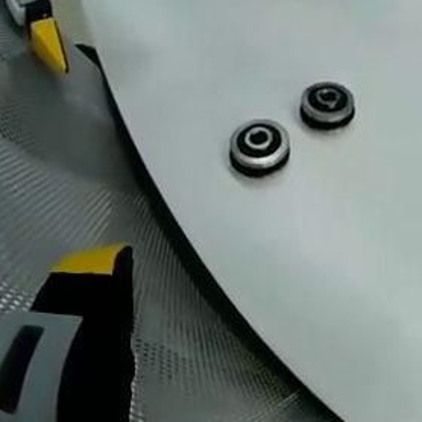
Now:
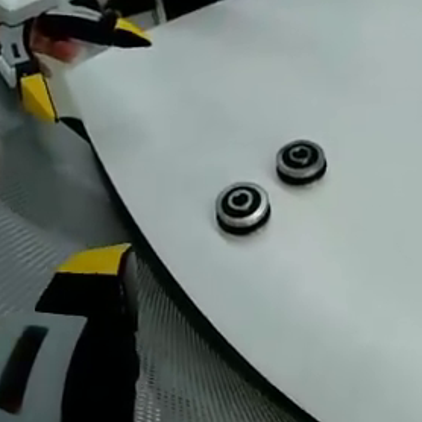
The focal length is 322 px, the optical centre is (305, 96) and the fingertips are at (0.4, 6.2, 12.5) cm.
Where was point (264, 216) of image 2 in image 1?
[282, 159]
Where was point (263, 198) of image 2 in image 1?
[283, 139]
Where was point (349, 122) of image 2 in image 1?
[381, 71]
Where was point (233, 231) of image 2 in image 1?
[246, 172]
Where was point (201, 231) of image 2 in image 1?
[211, 168]
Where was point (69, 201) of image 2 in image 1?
[74, 131]
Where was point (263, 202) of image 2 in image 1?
[283, 144]
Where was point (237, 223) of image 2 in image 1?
[252, 164]
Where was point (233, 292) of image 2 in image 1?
[239, 240]
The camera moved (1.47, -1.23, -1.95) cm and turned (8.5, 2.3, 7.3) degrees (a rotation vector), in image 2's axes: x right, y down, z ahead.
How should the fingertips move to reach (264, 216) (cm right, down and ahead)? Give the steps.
In image 1: (282, 159)
Lens distortion: too large to triangulate
Estimated depth ≈ 23.0 cm
Right of the camera ≈ -3.1 cm
Down from the camera ≈ 9.1 cm
Offset = (right, down, depth) - fingertips = (-3.1, 9.1, 23.0) - (0.4, 6.2, 12.5) = (-3.5, 2.9, 10.5) cm
Between the fingers? no
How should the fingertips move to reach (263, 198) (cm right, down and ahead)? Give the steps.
In image 1: (283, 139)
Lens distortion: too large to triangulate
Estimated depth ≈ 23.8 cm
Right of the camera ≈ -3.2 cm
Down from the camera ≈ 7.9 cm
Offset = (right, down, depth) - fingertips = (-3.2, 7.9, 23.8) - (0.4, 6.2, 12.5) = (-3.6, 1.7, 11.3) cm
Between the fingers? no
